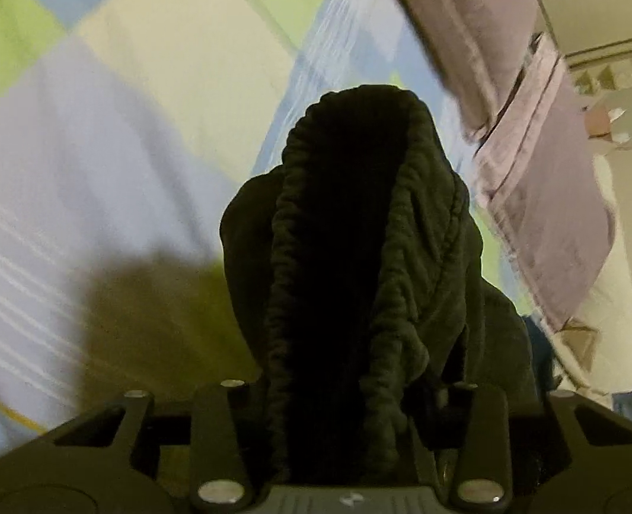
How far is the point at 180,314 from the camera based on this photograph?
0.687 feet

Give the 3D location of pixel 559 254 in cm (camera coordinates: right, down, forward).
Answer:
(58.5, -0.6, 95.6)

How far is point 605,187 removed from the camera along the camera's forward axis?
1.369m

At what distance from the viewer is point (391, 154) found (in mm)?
117

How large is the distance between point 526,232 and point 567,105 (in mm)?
303

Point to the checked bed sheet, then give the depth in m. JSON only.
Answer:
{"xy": [93, 56], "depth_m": 0.186}

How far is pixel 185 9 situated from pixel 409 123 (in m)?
0.214

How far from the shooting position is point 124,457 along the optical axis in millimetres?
67

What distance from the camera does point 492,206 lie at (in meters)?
0.753

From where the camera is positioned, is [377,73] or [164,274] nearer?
[164,274]

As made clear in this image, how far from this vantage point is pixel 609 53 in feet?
5.867

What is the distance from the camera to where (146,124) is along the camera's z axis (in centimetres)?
21.0

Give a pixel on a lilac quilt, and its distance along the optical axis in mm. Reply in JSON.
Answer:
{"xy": [526, 116], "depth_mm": 765}

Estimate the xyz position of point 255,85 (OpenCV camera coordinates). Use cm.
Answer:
(-4.4, -12.0, 29.5)

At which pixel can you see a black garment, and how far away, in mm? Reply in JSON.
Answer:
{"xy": [360, 211], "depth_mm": 117}

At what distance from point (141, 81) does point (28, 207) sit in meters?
0.096

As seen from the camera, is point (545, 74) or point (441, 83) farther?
point (545, 74)

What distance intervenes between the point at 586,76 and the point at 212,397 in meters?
2.392

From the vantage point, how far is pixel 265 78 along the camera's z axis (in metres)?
0.307

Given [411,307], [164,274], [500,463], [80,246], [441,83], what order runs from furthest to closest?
[441,83] > [164,274] > [80,246] > [411,307] > [500,463]
